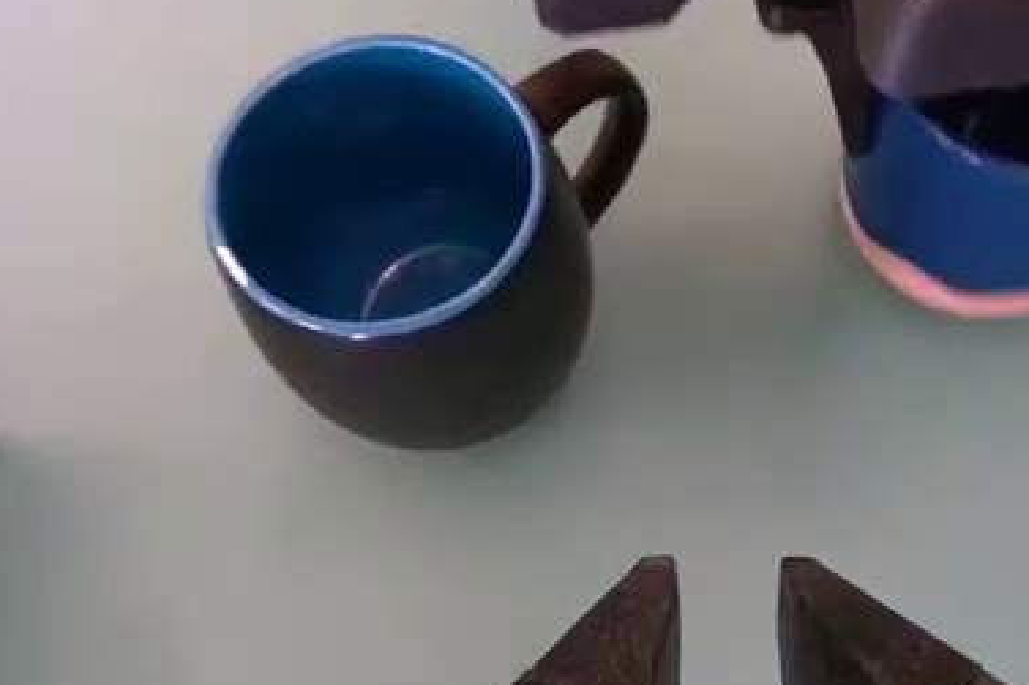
Not the length, the width: how wide is the mug @ (402, 214), in m? Number only.
0.097
So how far away from us is the mug @ (402, 214) in this picture, in m? Number only.
0.290
